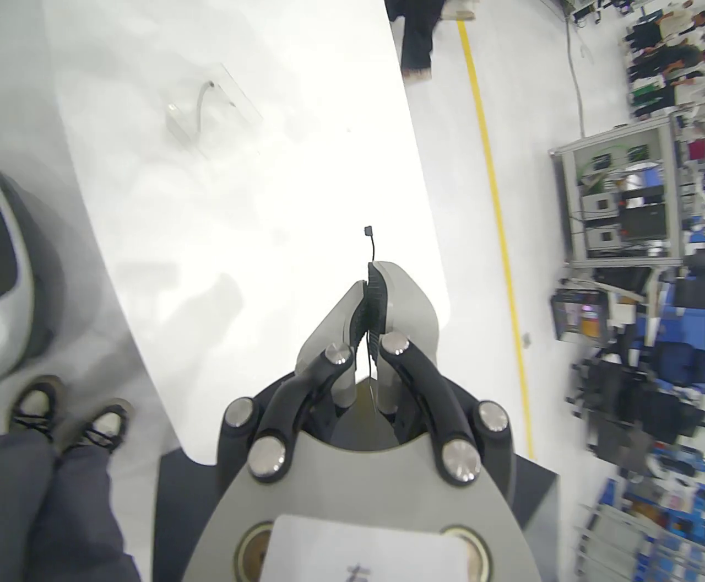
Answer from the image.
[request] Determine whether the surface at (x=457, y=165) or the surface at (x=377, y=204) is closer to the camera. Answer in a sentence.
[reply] The surface at (x=377, y=204) is the nearer one.
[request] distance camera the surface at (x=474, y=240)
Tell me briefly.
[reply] Roughly 6.3 feet.
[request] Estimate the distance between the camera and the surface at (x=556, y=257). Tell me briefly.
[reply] About 8.8 feet.
